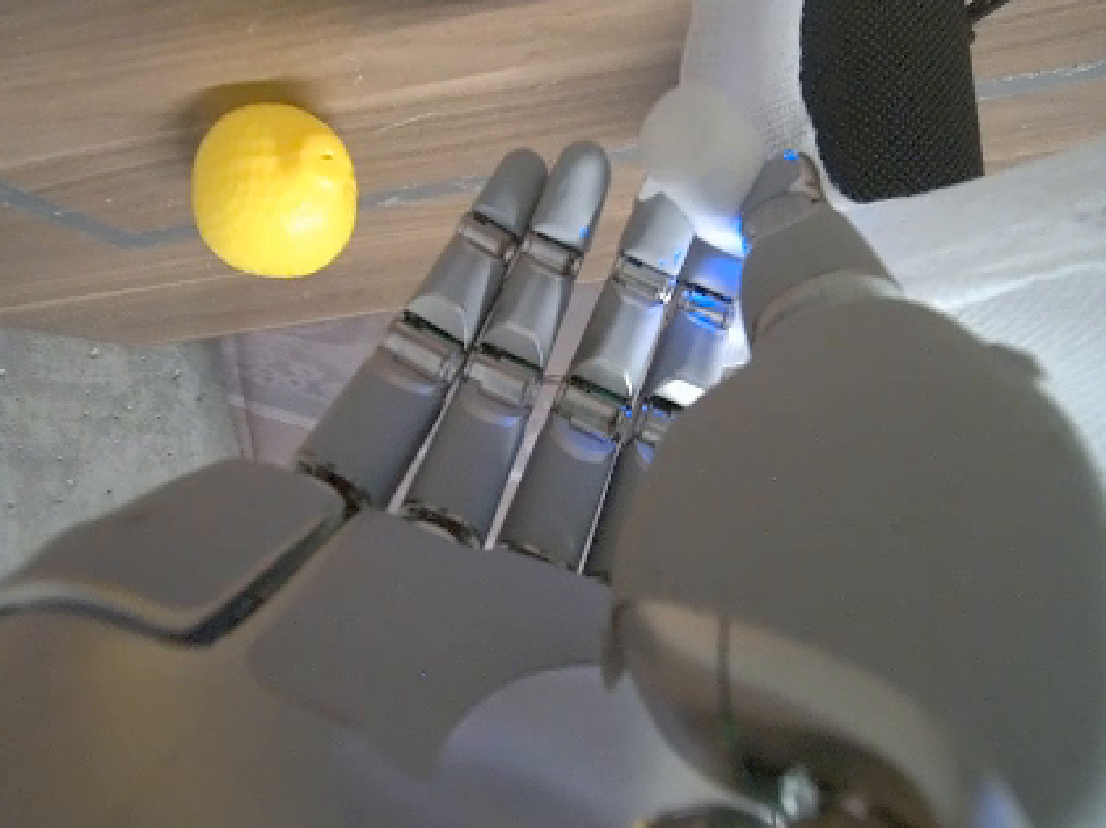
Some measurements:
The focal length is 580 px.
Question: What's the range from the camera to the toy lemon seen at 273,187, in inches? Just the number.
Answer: 8.1

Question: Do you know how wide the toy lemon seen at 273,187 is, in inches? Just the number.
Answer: 2.4

